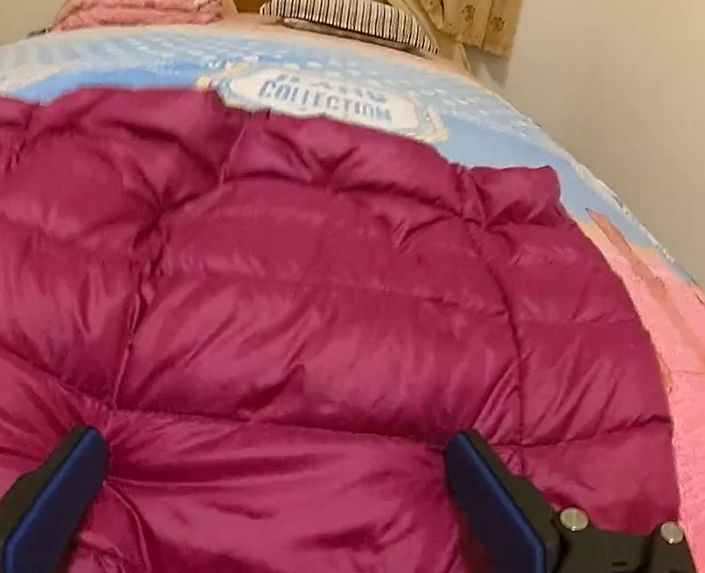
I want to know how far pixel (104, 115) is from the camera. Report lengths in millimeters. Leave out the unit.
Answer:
150
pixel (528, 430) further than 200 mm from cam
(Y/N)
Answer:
N
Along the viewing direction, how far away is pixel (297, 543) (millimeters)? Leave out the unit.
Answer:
82
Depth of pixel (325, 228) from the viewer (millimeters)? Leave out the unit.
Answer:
149
